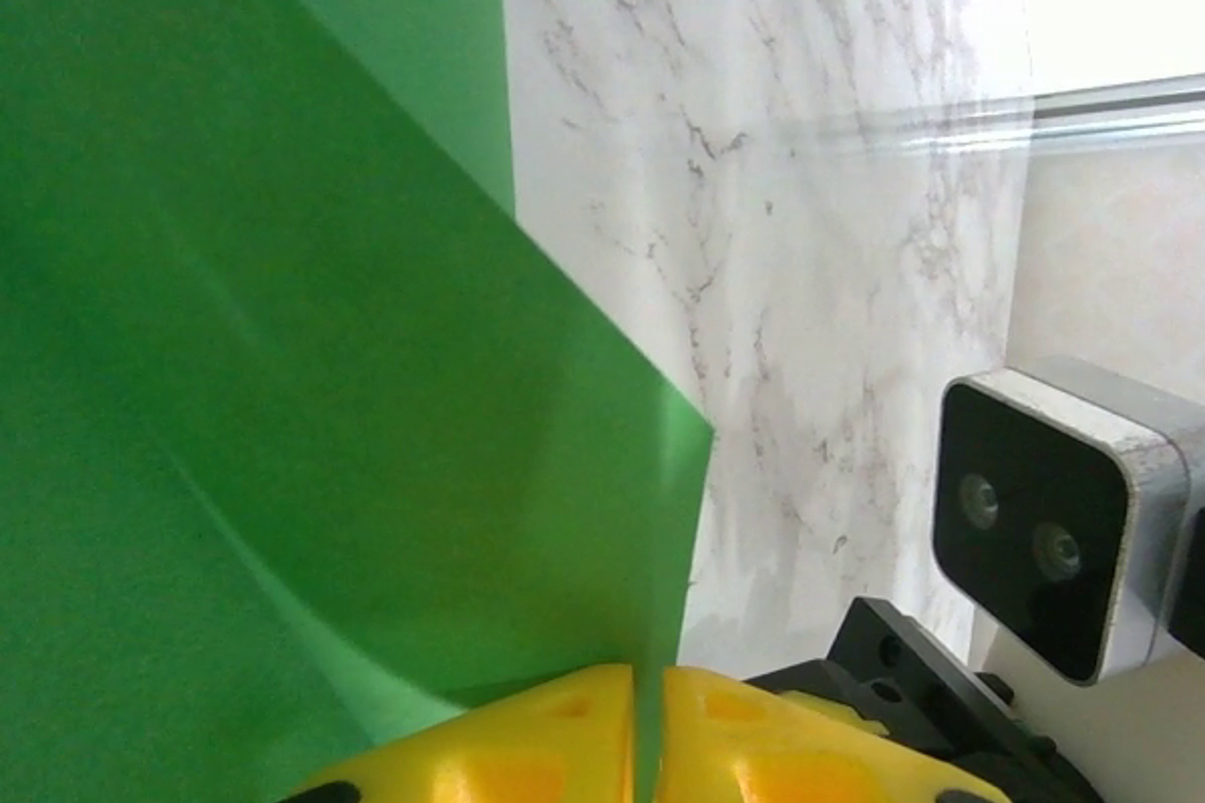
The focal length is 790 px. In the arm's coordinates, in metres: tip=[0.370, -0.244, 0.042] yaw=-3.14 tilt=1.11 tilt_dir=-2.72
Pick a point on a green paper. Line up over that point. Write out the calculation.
Green paper: pixel (445, 465)
Where the gripper would land: (635, 703)
Error right in the image: about -0.017 m
Error up in the image: about 0.031 m
Image right, in the arm's axes = (cos(yaw), sin(yaw)) = (cos(-3.14), sin(-3.14)) = (-1.000, -0.002)
Image up, in the arm's axes = (-sin(yaw), cos(yaw)) = (0.002, -1.000)
Move = error right * image right + error up * image up = -0.017 * (-1.000, -0.002) + 0.031 * (0.002, -1.000) = (0.017, -0.031) m
Goal = tip + move = (0.370, -0.244) + (0.017, -0.031) = (0.387, -0.275) m
Distance to move = sqrt(0.017^2 + (-0.031)^2) = 0.035 m
Lined up already (within 0.02 m)? 0.035 >= 0.02, so no
